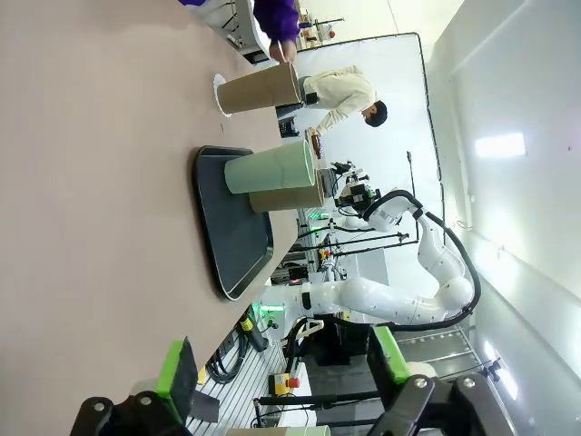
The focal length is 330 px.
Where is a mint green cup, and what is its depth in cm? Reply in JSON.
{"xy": [283, 167], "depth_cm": 55.4}
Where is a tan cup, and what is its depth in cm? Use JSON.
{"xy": [270, 86], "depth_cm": 59.4}
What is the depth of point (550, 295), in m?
2.321
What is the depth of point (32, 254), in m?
0.193
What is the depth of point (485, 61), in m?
2.862
